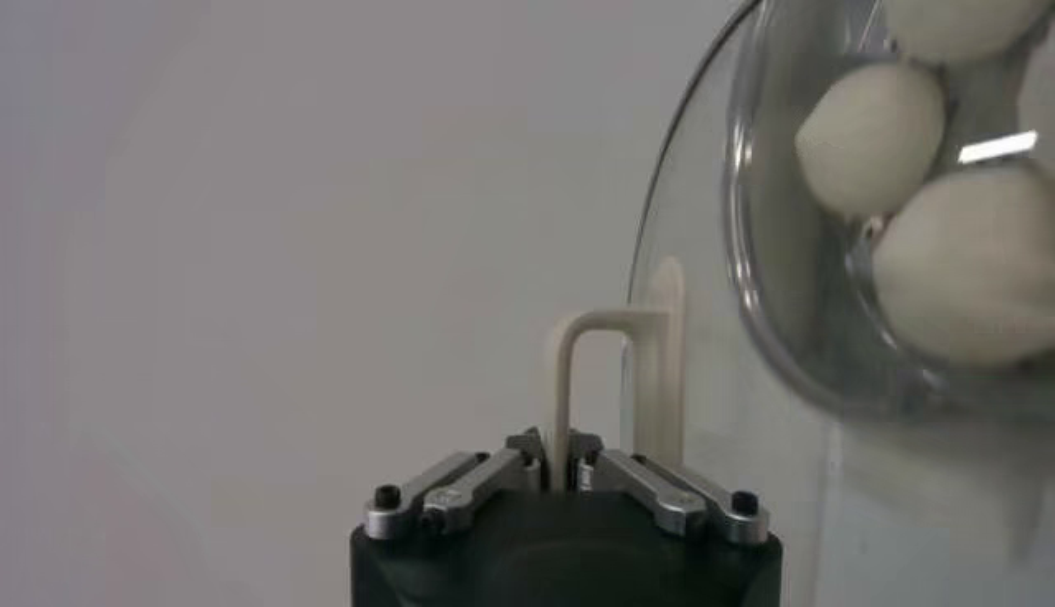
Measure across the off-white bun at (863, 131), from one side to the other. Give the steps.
Actual size ~ 6.7 cm
Edges: (820, 102), (925, 173)
Apparent size = sqrt((925 - 820)**2 + (173 - 102)**2) = 127 px
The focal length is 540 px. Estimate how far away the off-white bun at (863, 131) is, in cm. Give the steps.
Distance from the camera = focal length * actual size / apparent size = 540 * 6.7 / 127 = 28.5 cm
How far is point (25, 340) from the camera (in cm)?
51.9
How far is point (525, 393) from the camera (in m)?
0.54
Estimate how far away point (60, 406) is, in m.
0.52
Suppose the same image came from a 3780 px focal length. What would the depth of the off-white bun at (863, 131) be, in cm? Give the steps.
Distance from the camera = focal length * actual size / apparent size = 3780 * 6.7 / 127 = 199.4 cm
